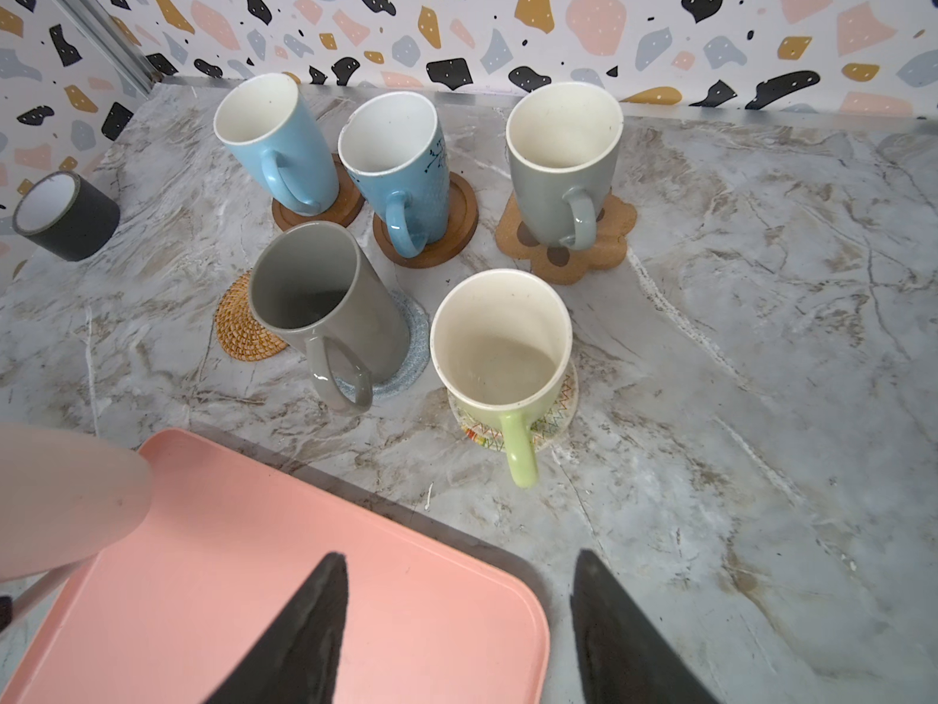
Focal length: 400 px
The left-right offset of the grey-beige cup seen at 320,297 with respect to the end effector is 4.4in to the left.
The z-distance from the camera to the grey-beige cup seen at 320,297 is 12.9in.
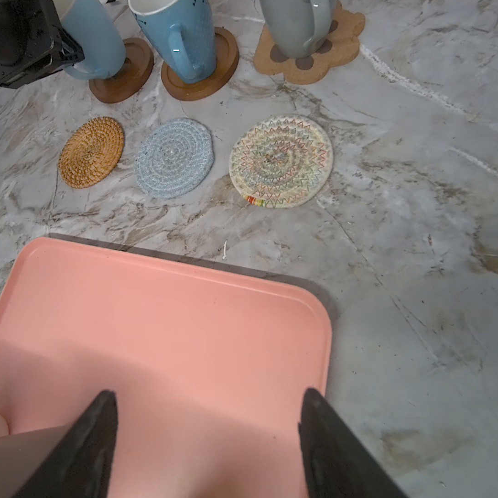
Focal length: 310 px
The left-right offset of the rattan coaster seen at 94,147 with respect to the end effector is 6.1in to the left.
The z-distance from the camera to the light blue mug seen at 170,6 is 11.9in.
